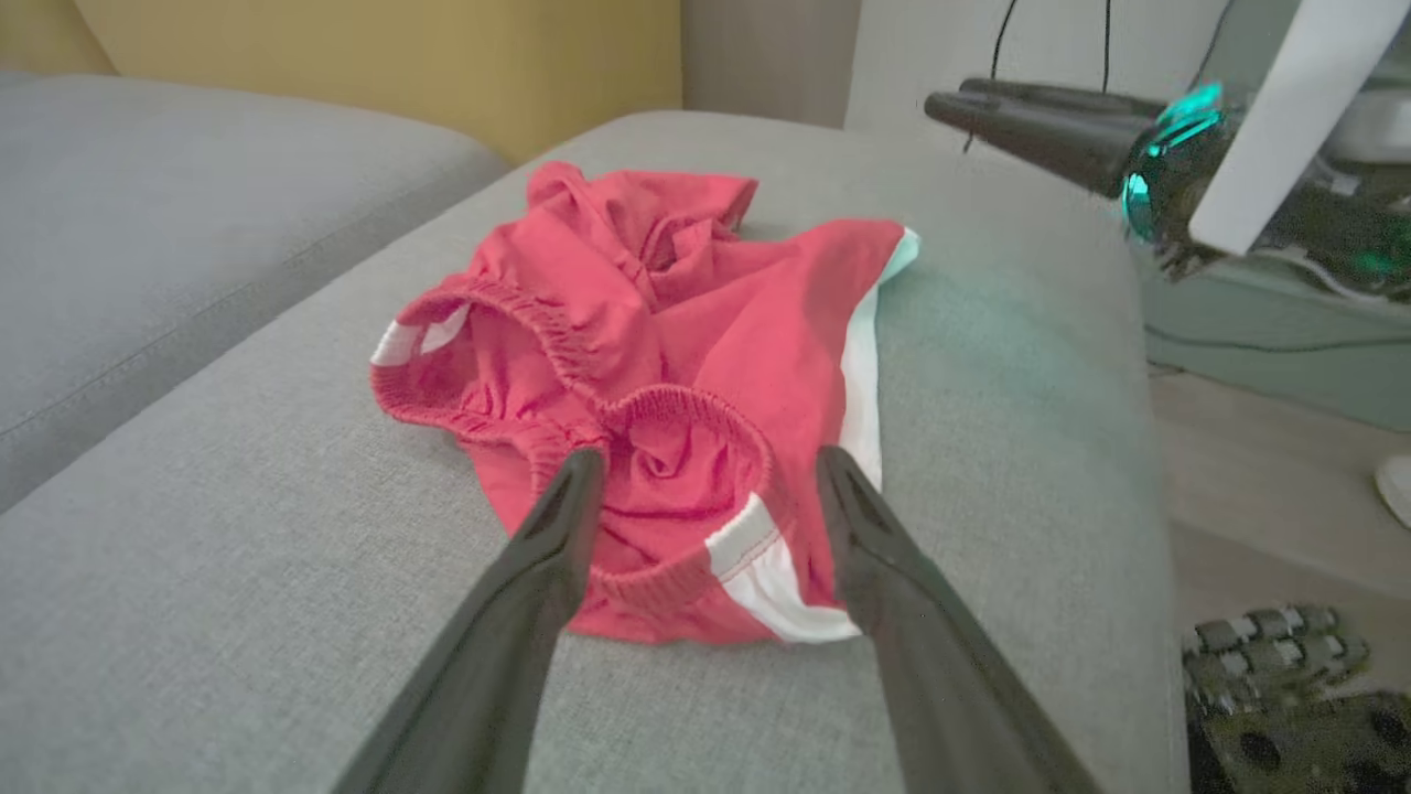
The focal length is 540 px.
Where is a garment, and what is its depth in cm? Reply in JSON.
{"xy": [644, 338], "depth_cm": 21.4}
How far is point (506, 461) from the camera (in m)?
0.199
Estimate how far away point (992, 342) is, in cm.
28.7
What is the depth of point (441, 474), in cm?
21.7
